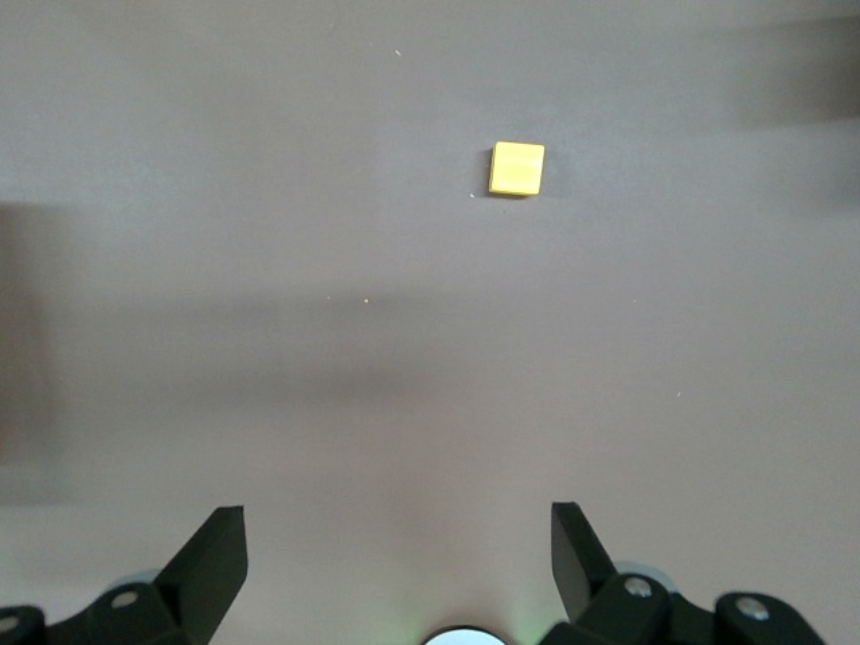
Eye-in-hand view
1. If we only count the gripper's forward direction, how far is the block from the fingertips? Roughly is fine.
0.40 metres
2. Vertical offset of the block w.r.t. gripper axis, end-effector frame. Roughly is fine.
0.18 metres up
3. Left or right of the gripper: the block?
right
